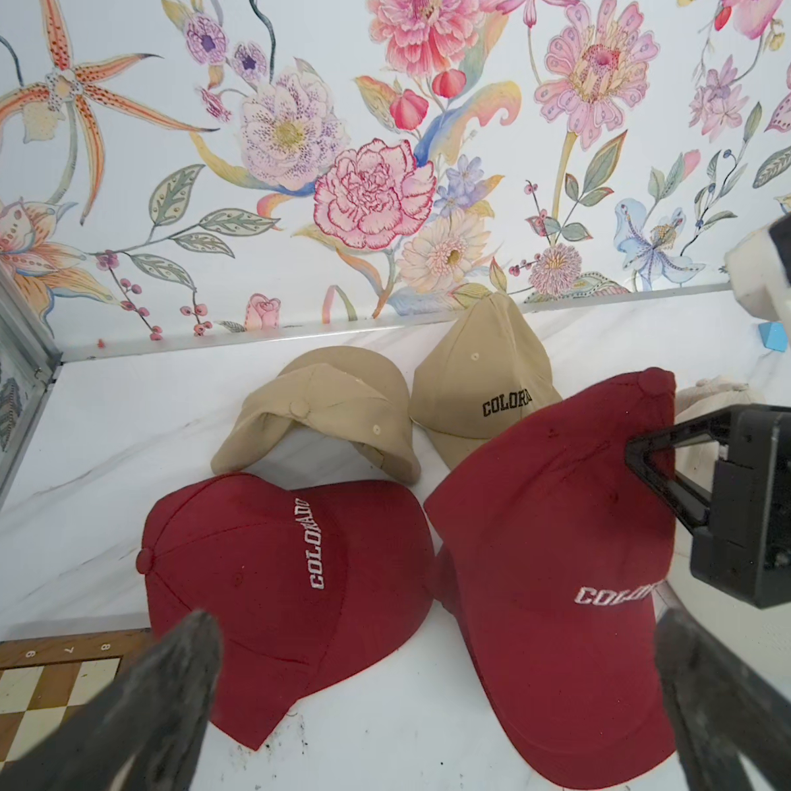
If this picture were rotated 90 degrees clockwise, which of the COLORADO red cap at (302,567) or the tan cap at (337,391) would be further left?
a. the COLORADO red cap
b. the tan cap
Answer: a
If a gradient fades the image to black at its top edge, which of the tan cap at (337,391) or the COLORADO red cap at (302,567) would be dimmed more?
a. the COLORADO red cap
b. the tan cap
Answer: b
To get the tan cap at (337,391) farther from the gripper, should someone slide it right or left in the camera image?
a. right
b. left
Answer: b
